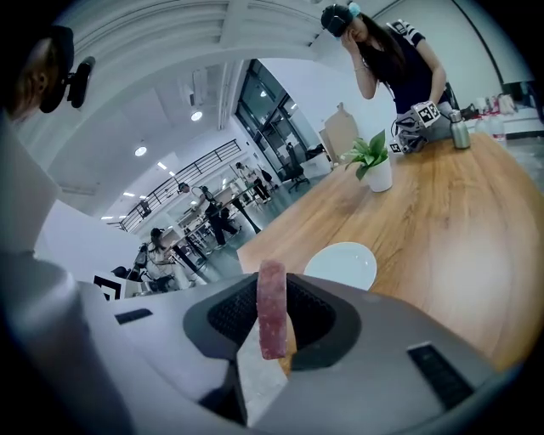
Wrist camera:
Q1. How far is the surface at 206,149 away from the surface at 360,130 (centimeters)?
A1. 610

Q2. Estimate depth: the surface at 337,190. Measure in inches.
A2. 24

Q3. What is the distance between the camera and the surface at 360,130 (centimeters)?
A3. 211

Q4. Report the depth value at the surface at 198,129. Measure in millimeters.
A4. 4983

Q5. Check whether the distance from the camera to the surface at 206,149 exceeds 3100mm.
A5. Yes.

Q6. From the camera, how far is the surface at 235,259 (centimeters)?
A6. 229

